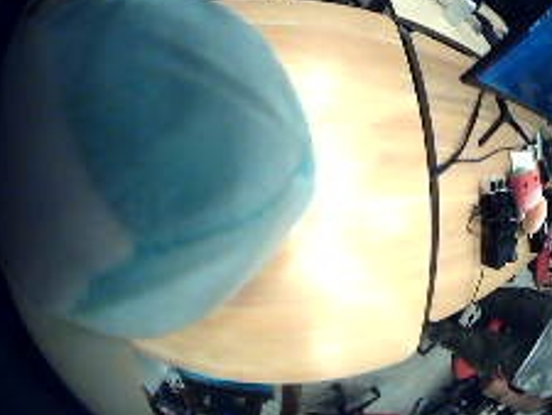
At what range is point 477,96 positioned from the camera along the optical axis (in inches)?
9.51

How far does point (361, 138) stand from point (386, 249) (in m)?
0.173

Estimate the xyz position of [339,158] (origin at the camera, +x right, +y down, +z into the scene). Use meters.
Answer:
(0.090, -0.067, 0.243)

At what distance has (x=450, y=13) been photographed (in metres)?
0.185

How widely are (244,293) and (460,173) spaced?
18.70 inches

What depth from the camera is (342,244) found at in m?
0.253

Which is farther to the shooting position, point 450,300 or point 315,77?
point 450,300

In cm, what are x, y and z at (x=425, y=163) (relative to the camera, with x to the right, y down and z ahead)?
(24.6, -6.1, 23.4)

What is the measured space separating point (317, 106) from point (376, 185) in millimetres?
149

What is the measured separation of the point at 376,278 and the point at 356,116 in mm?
253

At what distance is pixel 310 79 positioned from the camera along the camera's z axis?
9.29 inches

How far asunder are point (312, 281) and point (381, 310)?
0.132 m

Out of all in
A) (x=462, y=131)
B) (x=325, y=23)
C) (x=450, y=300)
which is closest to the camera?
(x=325, y=23)

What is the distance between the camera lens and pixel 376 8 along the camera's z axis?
1.344 feet

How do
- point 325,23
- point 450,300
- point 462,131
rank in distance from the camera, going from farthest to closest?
point 450,300 > point 462,131 > point 325,23

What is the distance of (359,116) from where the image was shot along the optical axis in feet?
0.774

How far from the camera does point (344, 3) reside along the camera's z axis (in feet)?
2.174

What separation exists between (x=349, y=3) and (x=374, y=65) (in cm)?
120.1

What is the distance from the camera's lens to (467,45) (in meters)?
0.216

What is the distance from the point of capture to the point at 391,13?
236 millimetres

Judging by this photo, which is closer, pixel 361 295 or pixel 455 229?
pixel 361 295

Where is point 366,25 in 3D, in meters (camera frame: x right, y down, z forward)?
(0.166, -0.355, 0.215)

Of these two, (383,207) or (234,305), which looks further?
(234,305)
